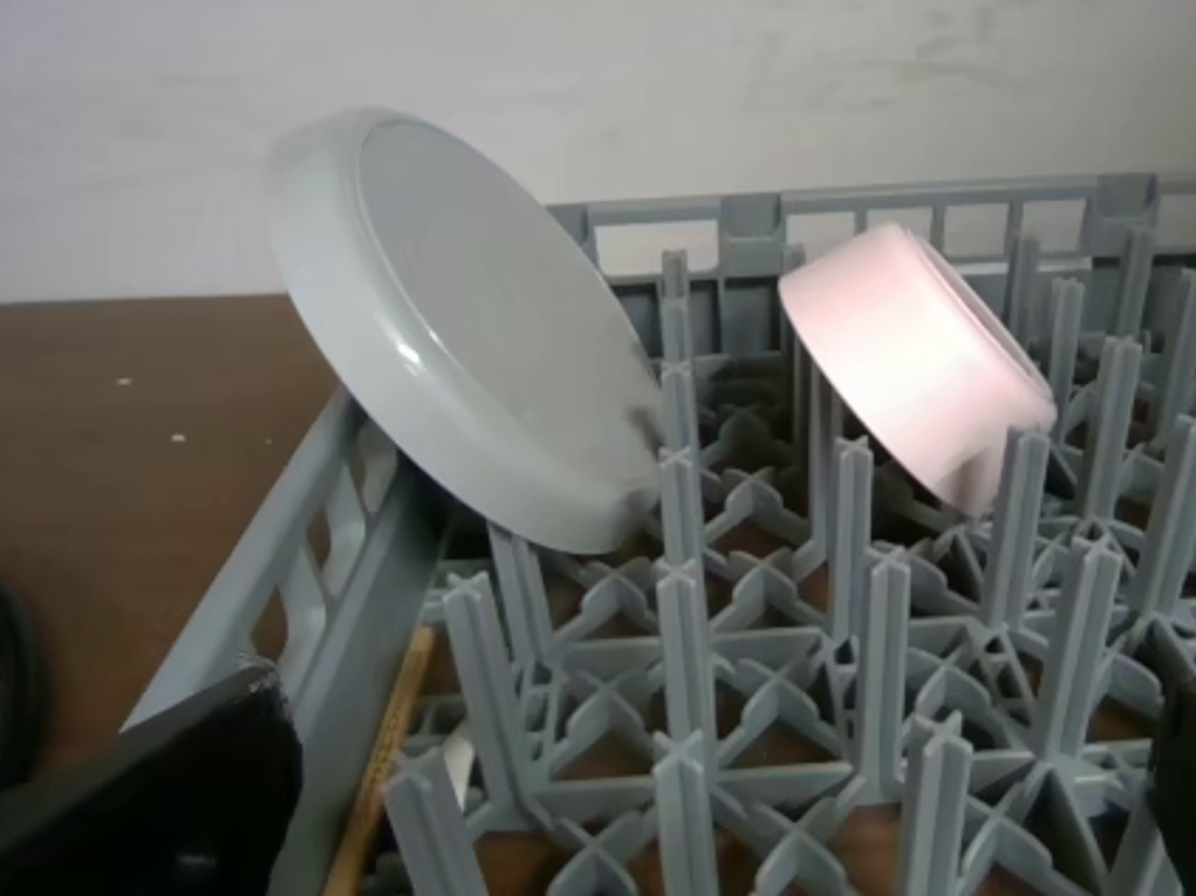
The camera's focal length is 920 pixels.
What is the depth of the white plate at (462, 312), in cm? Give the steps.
True size ≈ 16.2 cm
Opposite edges: (297, 134), (641, 516)
Size in pixels = √((641 - 297)² + (516 - 134)²) = 514 px
Distance = focal length × true size / size in pixels = 920 × 16.2 / 514 = 29.0 cm
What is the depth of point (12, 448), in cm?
47.1
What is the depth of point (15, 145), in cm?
58.9
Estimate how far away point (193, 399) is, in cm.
50.6
